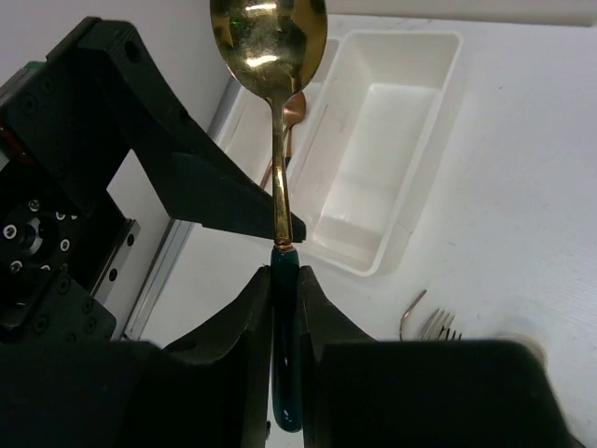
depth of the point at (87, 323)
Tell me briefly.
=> It's roughly 146 millimetres from the lens.
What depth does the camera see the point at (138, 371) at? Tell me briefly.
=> It's 35 millimetres away.
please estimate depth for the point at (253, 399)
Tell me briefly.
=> Maybe 85 millimetres.
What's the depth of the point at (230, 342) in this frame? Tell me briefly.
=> Around 76 millimetres.
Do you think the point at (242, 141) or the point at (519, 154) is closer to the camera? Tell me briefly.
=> I'd say the point at (519, 154).
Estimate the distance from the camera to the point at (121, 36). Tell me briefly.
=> Somewhere near 129 millimetres.
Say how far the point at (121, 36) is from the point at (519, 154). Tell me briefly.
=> 401 millimetres or so.
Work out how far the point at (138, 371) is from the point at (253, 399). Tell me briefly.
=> I get 56 millimetres.
